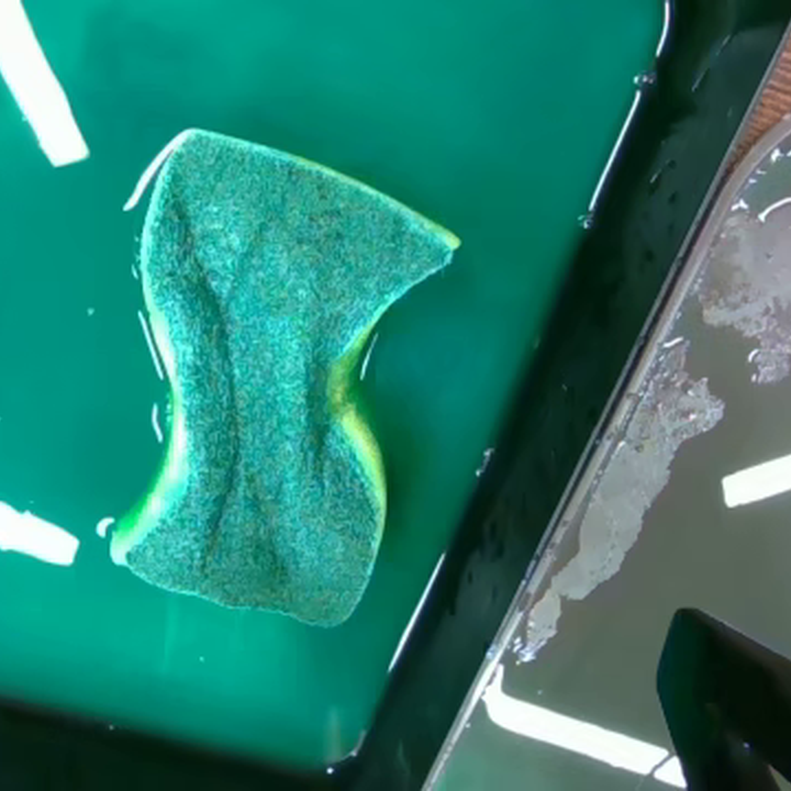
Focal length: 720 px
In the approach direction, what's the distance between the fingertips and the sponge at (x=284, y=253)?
8.4 cm

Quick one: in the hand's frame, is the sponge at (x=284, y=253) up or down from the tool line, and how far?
3.1 cm up

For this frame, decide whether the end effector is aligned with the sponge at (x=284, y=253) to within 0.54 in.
no

